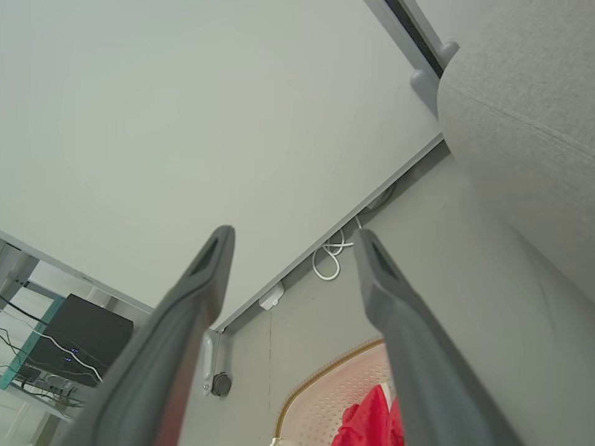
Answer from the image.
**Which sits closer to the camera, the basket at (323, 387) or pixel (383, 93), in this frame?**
The basket at (323, 387).

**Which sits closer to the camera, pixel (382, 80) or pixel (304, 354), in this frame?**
Pixel (382, 80).

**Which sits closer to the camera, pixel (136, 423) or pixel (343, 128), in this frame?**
Pixel (136, 423).

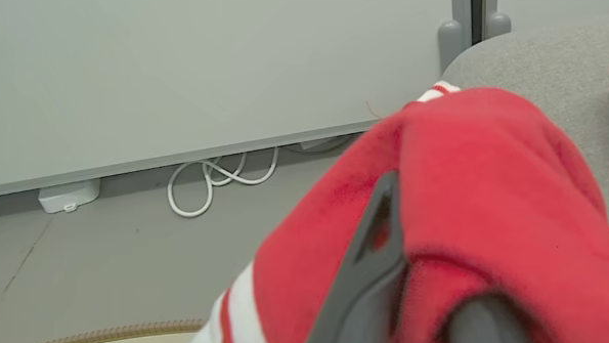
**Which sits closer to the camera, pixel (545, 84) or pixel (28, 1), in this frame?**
Pixel (545, 84).

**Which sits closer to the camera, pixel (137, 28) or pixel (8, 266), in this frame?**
Pixel (137, 28).

